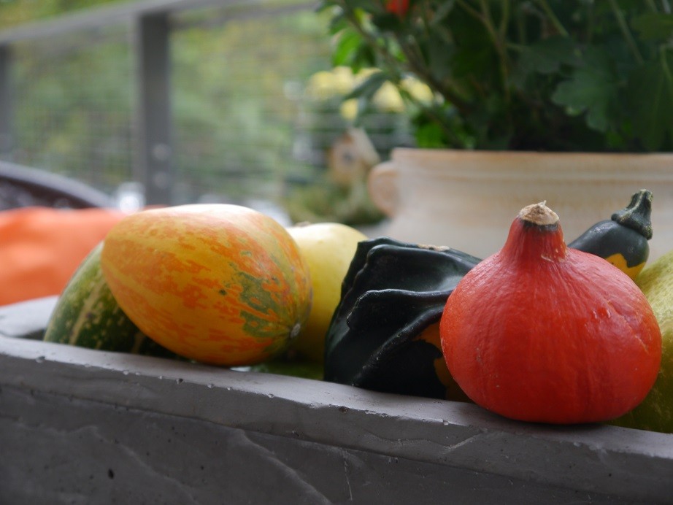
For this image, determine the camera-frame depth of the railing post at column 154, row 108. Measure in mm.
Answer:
Somewhere near 2263 millimetres.
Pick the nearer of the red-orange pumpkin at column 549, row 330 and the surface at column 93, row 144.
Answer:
The closer one is the red-orange pumpkin at column 549, row 330.
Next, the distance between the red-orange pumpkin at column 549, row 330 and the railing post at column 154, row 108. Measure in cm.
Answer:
181.3 centimetres
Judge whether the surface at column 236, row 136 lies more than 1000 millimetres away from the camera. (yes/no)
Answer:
Yes
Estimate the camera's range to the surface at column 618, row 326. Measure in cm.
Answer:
Roughly 54.3 centimetres from the viewpoint.
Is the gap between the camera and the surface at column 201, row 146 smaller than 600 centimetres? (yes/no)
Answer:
Yes
